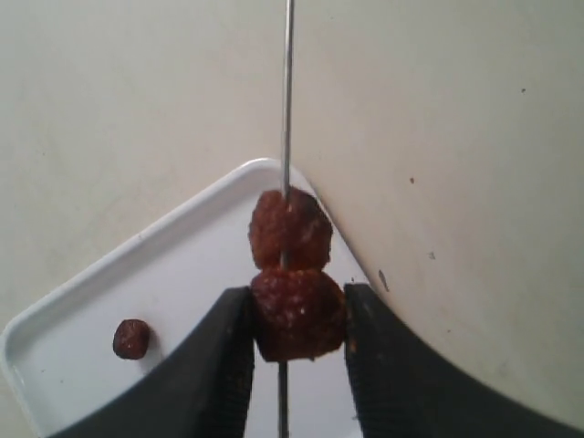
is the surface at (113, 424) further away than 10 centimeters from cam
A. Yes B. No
B
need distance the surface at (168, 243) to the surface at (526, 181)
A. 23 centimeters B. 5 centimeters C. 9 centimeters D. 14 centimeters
A
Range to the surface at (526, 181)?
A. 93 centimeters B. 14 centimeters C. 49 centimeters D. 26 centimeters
D
